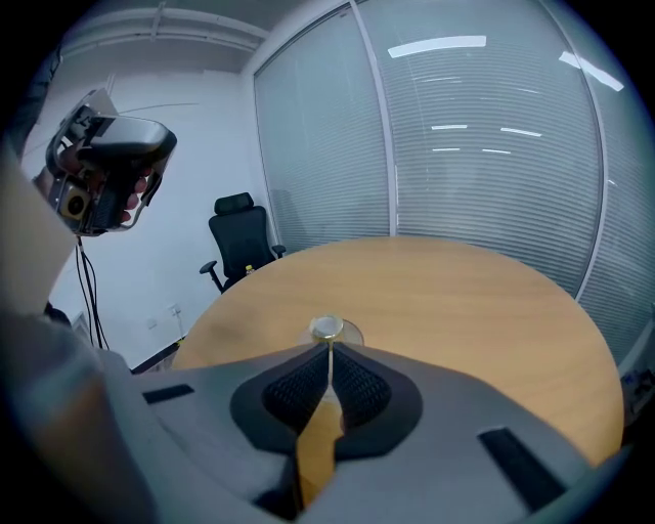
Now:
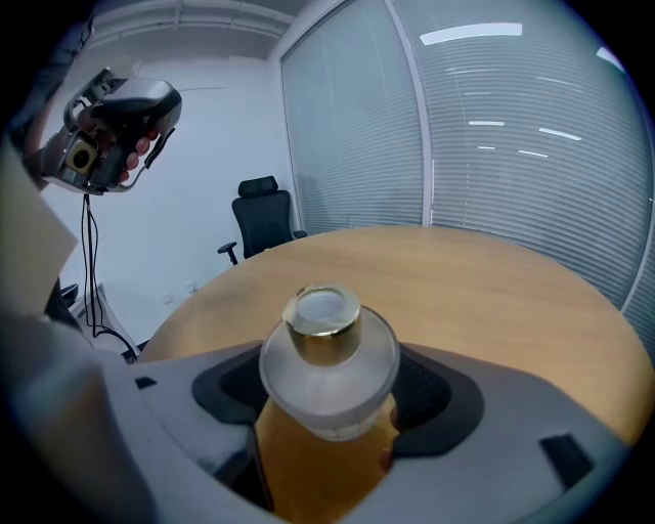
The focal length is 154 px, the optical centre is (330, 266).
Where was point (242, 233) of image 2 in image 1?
[220, 251]
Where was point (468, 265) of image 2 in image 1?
[426, 266]
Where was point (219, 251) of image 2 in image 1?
[201, 271]
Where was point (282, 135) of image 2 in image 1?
[253, 150]
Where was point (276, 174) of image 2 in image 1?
[251, 190]
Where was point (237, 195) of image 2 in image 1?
[214, 213]
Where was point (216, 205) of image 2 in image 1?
[192, 225]
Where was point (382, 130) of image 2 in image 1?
[348, 145]
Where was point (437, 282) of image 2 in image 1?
[400, 285]
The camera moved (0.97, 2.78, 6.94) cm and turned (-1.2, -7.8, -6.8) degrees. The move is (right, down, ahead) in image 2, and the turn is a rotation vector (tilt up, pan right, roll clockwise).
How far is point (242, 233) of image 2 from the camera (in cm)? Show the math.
Match in image 1: (220, 251)
Lens distortion: too large to triangulate
Depth by eye ≈ 127.2 cm
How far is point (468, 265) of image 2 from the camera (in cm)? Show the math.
Match in image 1: (426, 266)
Lens distortion: too large to triangulate
Depth by eye ≈ 26.4 cm
